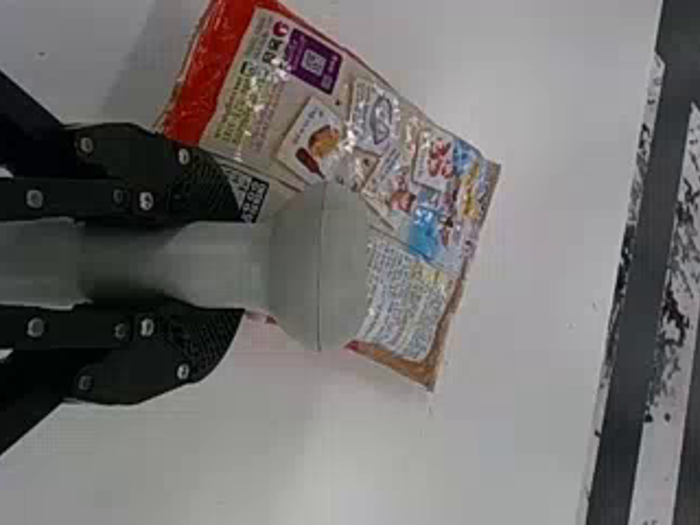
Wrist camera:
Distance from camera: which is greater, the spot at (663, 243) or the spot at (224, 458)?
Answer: The spot at (663, 243).
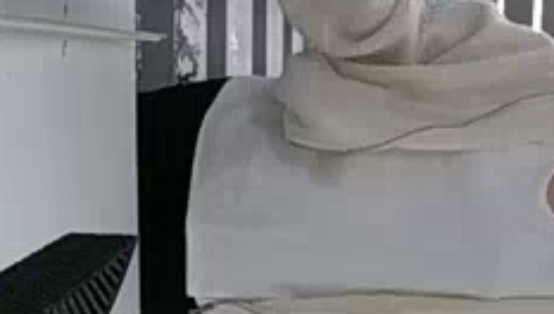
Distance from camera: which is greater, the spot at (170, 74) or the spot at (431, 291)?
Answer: The spot at (170, 74).
